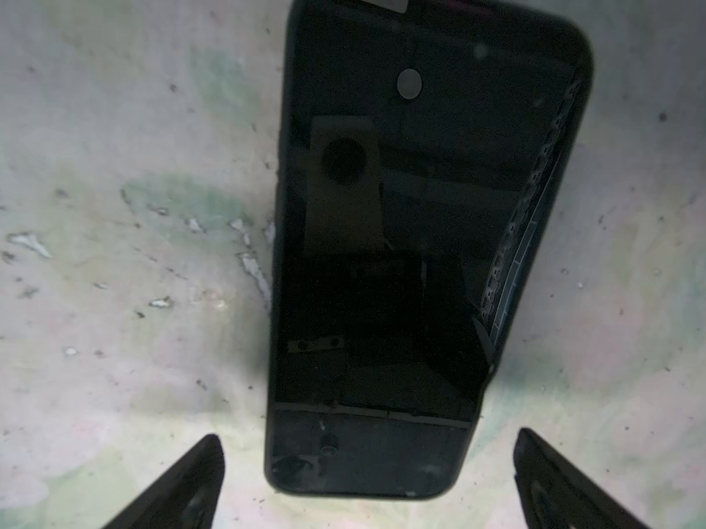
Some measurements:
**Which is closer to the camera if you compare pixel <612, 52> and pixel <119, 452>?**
pixel <612, 52>

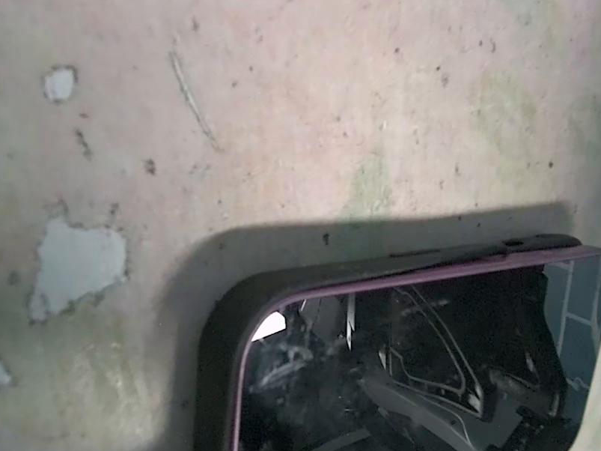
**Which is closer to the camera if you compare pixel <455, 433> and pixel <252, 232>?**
pixel <252, 232>

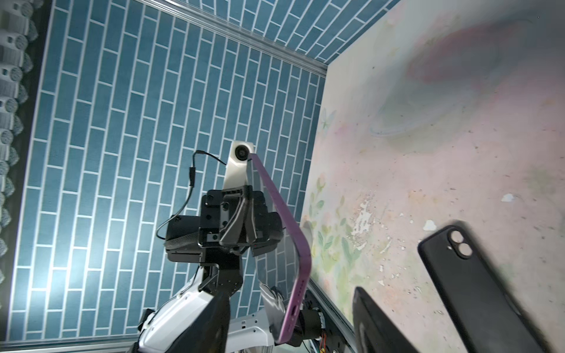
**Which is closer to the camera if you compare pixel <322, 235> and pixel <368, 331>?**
pixel <368, 331>

